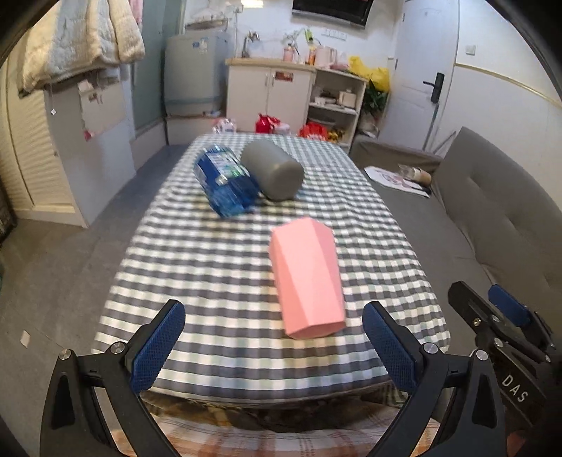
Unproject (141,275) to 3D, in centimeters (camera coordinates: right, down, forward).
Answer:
(-14.7, 3.9, 20.7)

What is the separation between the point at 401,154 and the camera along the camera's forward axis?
3.077ft

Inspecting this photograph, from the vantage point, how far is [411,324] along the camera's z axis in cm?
19.6

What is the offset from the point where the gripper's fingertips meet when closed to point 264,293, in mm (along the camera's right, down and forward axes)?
(-8, 18, 84)

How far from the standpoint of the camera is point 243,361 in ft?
0.529

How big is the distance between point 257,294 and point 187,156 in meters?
0.355

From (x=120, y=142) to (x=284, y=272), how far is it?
152.0 centimetres

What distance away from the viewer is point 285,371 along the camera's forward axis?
0.521 feet

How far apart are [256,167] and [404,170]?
40.30 inches

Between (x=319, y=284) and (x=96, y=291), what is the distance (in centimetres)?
94.0

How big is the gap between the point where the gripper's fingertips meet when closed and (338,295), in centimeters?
6.1

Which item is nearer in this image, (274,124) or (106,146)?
(106,146)

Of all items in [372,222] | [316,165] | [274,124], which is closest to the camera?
[372,222]

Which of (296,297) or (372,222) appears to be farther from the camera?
(372,222)

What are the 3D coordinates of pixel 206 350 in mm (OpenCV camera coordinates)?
(-57, 94, 164)

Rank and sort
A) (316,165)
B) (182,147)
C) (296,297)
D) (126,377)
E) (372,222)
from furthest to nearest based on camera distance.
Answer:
1. (182,147)
2. (316,165)
3. (372,222)
4. (296,297)
5. (126,377)

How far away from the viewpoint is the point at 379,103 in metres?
1.604

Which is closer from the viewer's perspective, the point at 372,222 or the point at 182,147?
the point at 372,222

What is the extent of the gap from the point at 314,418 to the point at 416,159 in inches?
48.64

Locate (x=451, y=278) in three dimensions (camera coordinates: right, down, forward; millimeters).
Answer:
(585, 125, 522)

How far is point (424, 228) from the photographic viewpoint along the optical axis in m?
0.694

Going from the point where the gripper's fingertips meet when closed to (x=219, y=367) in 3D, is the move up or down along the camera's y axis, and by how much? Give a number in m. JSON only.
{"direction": "down", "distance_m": 0.071}

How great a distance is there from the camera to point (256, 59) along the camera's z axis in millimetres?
1324

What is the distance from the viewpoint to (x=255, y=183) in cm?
27.0

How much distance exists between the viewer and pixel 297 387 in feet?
0.489

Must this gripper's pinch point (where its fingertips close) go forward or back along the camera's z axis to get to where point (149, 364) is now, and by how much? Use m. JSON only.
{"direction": "back", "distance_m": 0.066}

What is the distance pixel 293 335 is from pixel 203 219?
7.64 inches
